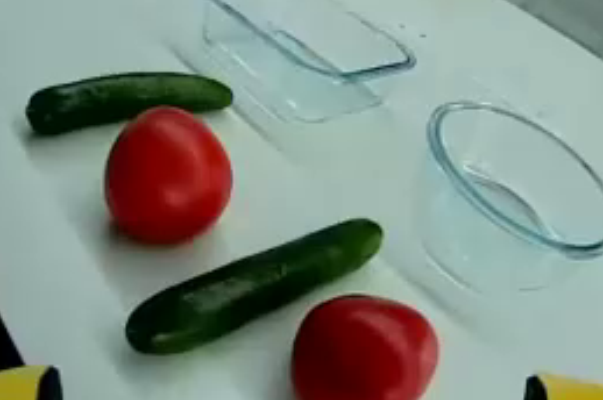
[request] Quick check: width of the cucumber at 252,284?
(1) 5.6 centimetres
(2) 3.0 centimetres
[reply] (2)
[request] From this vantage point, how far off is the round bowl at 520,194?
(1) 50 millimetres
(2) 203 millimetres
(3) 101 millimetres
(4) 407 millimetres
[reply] (4)
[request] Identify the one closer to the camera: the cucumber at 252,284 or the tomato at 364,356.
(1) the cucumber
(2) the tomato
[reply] (2)
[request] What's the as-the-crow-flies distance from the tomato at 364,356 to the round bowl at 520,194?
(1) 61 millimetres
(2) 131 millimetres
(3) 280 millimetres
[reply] (3)
